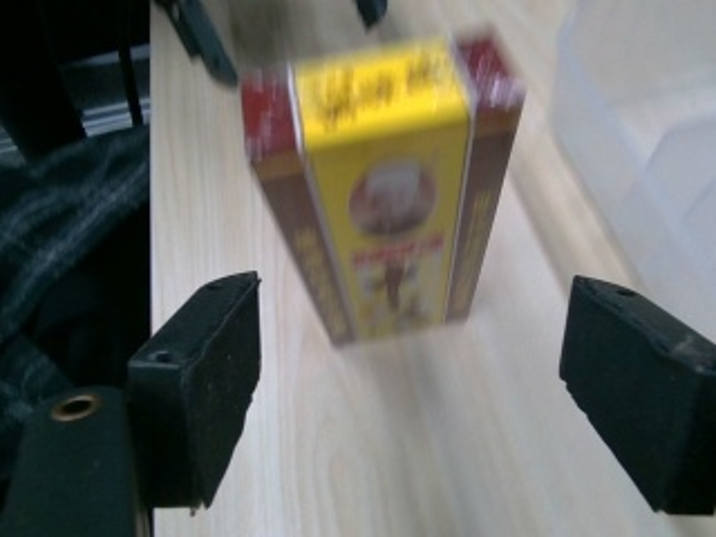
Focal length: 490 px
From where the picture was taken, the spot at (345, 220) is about 12.5 centimeters away.
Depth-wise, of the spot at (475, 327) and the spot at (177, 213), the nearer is the spot at (475, 327).
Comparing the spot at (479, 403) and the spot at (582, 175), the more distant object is the spot at (582, 175).
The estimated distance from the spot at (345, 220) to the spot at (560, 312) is 12.8 centimeters.
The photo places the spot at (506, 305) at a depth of 21.3 centimeters.
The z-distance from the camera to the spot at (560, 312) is 20.9 centimeters.
